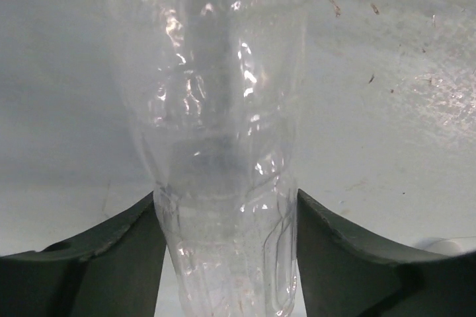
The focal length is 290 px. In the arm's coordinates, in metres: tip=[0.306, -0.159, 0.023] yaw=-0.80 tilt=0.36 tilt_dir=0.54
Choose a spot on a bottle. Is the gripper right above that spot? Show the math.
Bottle: pixel (209, 53)
Where the gripper would land: (230, 182)
Offset right in the picture ≈ -0.008 m
Offset up in the picture ≈ 0.068 m
Picture right, in the arm's axes = (cos(yaw), sin(yaw)) = (cos(-0.80), sin(-0.80)) = (0.697, -0.717)
Picture up, in the arm's axes = (-sin(yaw), cos(yaw)) = (0.717, 0.697)
Move = offset right × picture right + offset up × picture up = -0.008 × (0.697, -0.717) + 0.068 × (0.717, 0.697) = (0.043, 0.053) m
Target = tip + move = (0.306, -0.159) + (0.043, 0.053) = (0.349, -0.106) m
Distance to move = √(0.043² + 0.053²) = 0.068 m
Lined up (within 0.02 m)? 0.068 ≥ 0.02, so no
